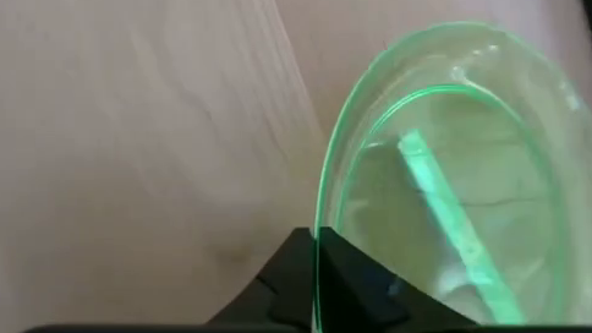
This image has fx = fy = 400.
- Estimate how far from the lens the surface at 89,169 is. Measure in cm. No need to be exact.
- The camera is 10 centimetres from the surface at 89,169.
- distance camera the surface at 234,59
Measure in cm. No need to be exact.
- 12 centimetres.
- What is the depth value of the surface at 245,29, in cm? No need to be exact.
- Close to 12 centimetres.
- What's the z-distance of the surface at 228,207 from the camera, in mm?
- 114 millimetres or so.
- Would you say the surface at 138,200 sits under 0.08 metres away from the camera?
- no
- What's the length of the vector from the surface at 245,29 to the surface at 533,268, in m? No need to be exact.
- 0.15 metres or so.
